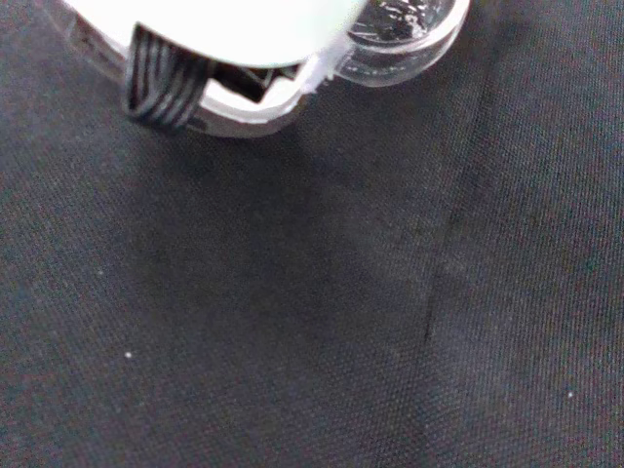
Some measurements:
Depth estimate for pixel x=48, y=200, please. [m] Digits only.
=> 0.113
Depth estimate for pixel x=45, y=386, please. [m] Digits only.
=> 0.095
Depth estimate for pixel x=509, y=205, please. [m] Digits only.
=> 0.120
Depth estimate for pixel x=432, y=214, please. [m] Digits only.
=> 0.118
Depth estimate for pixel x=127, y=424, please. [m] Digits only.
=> 0.093
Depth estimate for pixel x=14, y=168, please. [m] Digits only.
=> 0.116
